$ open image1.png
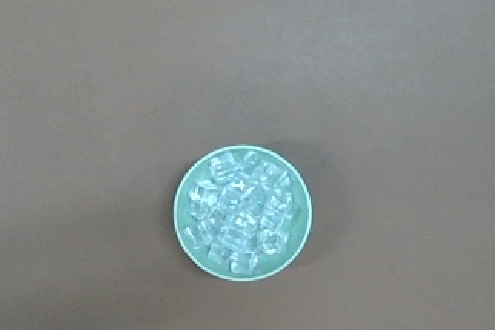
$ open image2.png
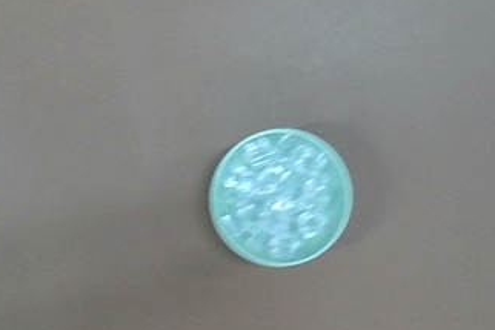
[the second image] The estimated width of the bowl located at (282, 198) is fourteen centimetres.
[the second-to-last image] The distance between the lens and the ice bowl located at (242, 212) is fifty-nine centimetres.
